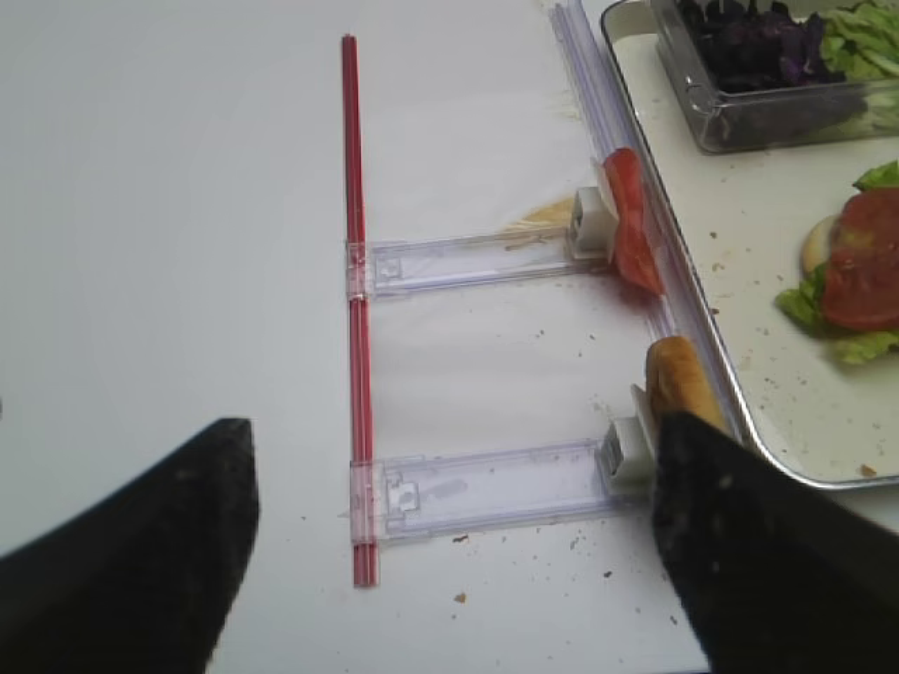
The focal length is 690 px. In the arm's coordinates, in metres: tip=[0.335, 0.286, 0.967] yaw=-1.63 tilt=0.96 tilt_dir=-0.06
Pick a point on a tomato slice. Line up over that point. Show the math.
Tomato slice: pixel (632, 259)
Going straight down, the gripper lands at: (455, 641)
Offset right in the image ≈ 0.096 m
Offset up in the image ≈ 0.176 m
Image right, in the arm's axes = (cos(yaw), sin(yaw)) = (cos(-1.63), sin(-1.63)) = (-0.059, -0.998)
Image up, in the arm's axes = (-sin(yaw), cos(yaw)) = (0.998, -0.059)
Move = offset right · image right + offset up · image up = 0.096 · (-0.059, -0.998) + 0.176 · (0.998, -0.059) = (0.170, -0.106) m
New position = tip + move = (0.335, 0.286) + (0.170, -0.106) = (0.505, 0.180) m
Length of the move = √(0.170² + (-0.106)²) = 0.200 m
Already lined up (within 0.02 m)? 0.200 ≥ 0.02, so no
